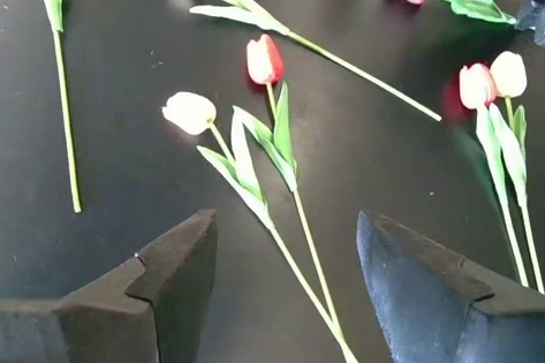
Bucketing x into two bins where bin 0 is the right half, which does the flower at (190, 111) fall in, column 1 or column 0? Column 1
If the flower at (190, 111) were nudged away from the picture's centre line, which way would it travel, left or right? Left
